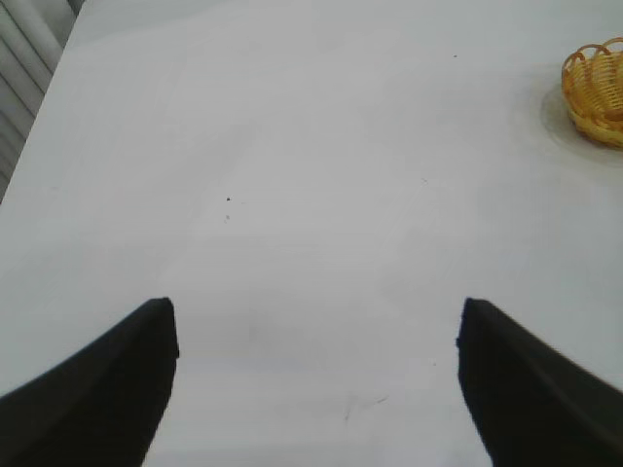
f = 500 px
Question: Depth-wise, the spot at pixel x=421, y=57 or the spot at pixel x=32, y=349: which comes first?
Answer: spot at pixel x=32, y=349

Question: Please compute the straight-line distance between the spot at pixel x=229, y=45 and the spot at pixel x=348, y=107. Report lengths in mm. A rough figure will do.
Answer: 189

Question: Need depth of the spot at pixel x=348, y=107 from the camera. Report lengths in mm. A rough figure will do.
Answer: 503

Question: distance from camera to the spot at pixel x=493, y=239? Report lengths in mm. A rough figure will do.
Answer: 400

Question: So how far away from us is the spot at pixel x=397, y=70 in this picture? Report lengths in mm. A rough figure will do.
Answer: 529

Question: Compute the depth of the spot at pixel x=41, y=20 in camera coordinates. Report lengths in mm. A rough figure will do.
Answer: 689

